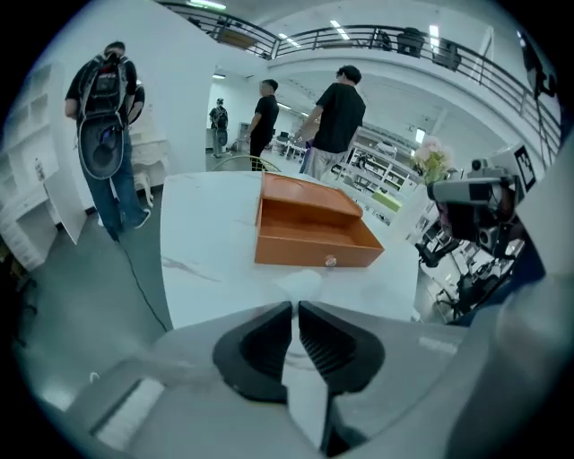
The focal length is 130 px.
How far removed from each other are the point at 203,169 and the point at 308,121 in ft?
5.483

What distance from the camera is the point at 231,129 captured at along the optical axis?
3.599 m

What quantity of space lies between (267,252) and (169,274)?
0.466 feet

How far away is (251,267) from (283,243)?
0.064 m

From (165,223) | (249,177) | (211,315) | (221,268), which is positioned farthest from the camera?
(249,177)

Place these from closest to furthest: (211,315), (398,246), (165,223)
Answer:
(211,315), (165,223), (398,246)

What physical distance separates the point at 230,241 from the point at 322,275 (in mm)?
166

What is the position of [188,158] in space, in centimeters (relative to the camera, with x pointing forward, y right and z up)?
(147.9, -142.2, 104.5)

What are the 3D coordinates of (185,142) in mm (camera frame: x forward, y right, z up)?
(1322, -1398, 1195)

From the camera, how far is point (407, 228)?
0.352 meters

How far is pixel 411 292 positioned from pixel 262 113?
226.1cm

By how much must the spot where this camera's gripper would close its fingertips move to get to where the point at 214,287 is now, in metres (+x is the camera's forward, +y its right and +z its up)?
(0.044, -0.106, -0.016)

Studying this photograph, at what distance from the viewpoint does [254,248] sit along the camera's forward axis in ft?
0.729

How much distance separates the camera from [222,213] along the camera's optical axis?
0.271m

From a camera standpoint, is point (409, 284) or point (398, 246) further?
point (398, 246)

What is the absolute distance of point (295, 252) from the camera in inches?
7.63

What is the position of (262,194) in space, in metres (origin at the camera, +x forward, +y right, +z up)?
(0.235, -0.051, 0.070)

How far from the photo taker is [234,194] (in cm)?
34.5

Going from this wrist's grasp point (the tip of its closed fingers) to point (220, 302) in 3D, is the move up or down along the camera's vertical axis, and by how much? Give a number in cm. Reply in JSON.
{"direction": "down", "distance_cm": 3.0}

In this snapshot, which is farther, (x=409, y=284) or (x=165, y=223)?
(x=409, y=284)

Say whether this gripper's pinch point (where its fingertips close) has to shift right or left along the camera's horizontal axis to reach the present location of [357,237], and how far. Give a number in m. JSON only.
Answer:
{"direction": "right", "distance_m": 0.149}

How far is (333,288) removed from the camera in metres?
0.203

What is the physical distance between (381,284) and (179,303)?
336mm

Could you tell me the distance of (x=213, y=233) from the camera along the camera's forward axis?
223 mm

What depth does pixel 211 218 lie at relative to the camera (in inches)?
9.89

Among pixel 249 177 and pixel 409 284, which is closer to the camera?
pixel 409 284

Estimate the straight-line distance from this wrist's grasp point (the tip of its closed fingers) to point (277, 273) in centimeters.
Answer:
9.3
